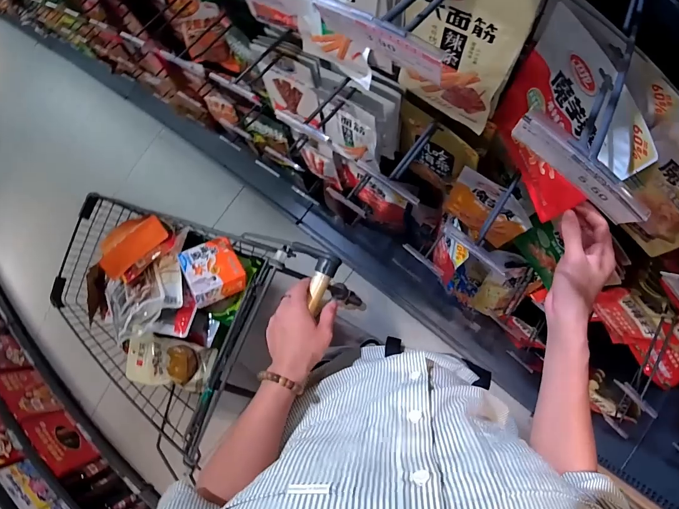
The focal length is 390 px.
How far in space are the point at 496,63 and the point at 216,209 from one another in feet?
4.718

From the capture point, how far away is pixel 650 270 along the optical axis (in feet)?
1.708

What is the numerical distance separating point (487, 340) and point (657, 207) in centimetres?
100.8

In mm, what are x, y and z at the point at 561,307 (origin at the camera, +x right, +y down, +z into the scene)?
(249, 53, 375)

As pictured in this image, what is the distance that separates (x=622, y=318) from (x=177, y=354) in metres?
0.990

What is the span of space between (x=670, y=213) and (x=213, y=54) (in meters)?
1.045

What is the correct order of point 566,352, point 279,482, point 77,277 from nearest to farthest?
point 279,482 < point 566,352 < point 77,277

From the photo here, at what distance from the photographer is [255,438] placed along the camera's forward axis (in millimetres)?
442

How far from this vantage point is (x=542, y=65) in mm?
341

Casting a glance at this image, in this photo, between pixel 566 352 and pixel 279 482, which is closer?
pixel 279 482

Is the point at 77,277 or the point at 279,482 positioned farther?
the point at 77,277

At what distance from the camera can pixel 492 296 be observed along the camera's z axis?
0.944 meters

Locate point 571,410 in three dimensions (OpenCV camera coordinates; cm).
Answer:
(26.7, 16.9, 35.2)

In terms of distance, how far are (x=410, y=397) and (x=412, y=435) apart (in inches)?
2.81

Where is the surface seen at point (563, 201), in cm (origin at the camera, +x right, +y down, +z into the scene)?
(28.1, -7.2, 42.1)

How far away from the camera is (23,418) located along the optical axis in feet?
3.850

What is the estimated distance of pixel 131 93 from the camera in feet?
5.562

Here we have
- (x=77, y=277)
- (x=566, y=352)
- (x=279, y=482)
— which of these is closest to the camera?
(x=279, y=482)

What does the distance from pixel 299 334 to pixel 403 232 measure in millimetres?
875

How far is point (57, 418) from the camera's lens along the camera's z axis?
134.1 cm

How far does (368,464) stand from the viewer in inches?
10.20

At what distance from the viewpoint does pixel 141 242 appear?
0.861 meters
